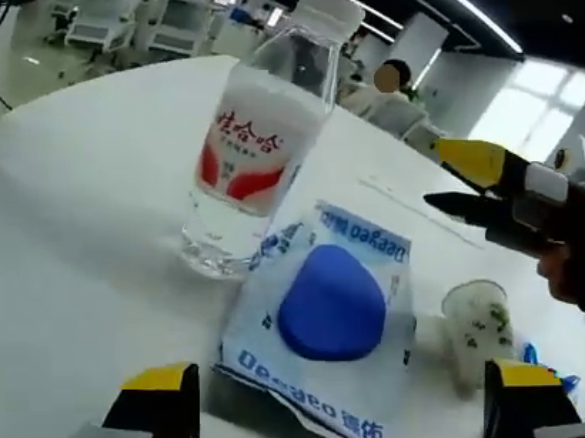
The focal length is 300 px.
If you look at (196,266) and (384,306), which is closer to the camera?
(196,266)

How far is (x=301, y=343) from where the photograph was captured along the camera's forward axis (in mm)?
165

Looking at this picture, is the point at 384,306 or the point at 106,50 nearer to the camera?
the point at 384,306

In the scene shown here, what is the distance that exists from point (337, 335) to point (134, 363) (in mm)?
122

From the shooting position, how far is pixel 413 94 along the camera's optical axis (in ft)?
10.882

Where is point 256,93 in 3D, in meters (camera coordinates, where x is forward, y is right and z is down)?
(0.128, -0.018, -0.056)

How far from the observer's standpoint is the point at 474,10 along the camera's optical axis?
276.5 centimetres

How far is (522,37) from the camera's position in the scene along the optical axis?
283.6cm

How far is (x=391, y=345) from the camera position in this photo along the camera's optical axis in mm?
191

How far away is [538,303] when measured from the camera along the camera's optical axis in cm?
45.8

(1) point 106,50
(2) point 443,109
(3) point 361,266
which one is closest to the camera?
(3) point 361,266

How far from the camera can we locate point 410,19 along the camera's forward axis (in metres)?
4.601

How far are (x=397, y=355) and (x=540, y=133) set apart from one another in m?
3.866

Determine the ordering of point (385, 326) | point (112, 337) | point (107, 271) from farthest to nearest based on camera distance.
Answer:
point (385, 326)
point (107, 271)
point (112, 337)

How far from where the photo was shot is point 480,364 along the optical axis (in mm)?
177

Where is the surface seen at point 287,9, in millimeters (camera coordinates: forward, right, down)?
(2676, -133, -2249)

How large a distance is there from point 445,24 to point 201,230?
246.85 inches

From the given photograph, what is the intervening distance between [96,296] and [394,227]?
350mm

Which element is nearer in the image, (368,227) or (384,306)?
(384,306)

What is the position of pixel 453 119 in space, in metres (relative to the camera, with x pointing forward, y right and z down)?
(4.423, 2.667, -1.760)

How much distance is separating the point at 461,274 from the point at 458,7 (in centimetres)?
514.6

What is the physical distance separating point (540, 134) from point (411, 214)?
11.705ft

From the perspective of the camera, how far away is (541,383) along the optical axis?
57mm
